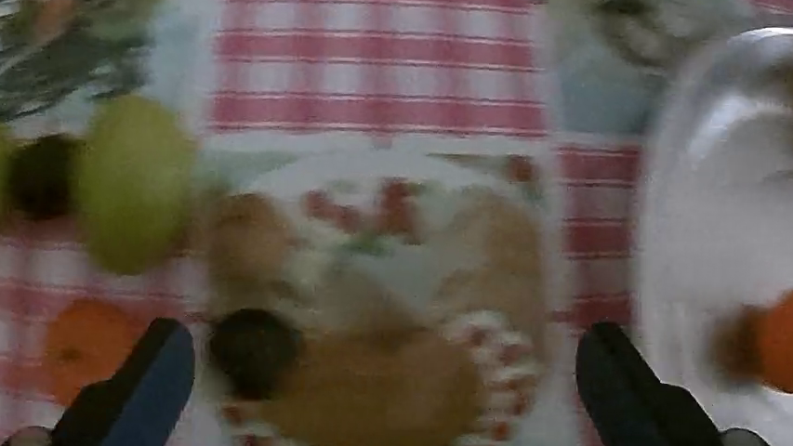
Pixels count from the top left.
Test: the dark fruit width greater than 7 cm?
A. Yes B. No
B
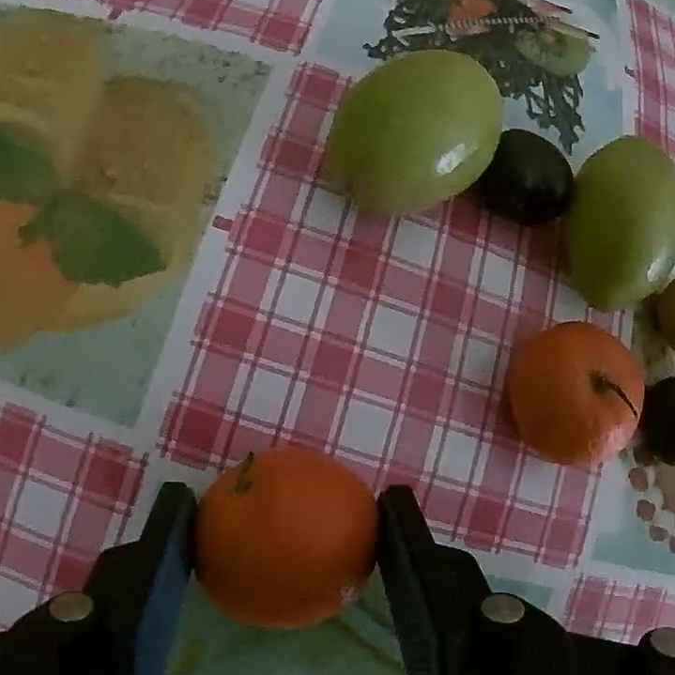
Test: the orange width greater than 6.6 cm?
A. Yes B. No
B
